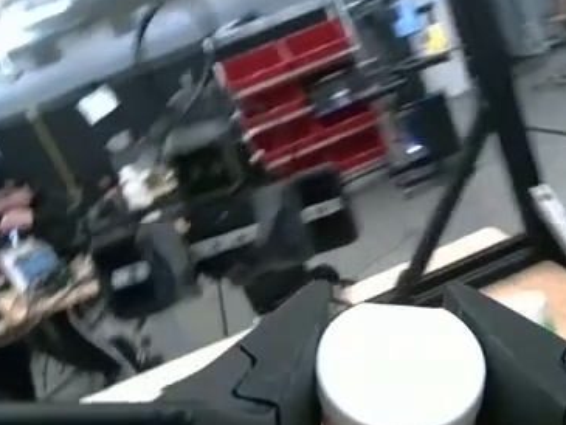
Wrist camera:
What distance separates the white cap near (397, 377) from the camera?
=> 8 cm
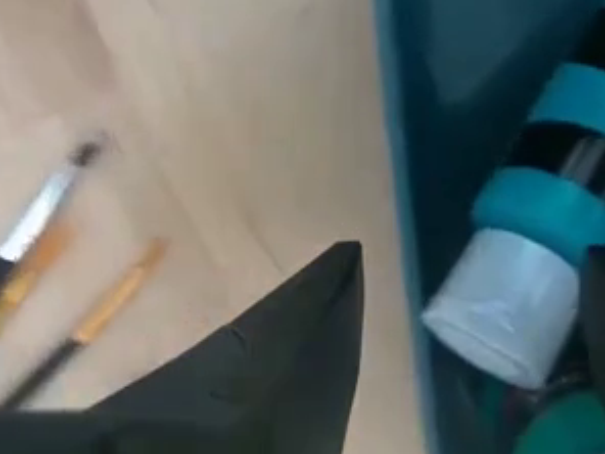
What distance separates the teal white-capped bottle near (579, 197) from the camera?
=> 12 cm
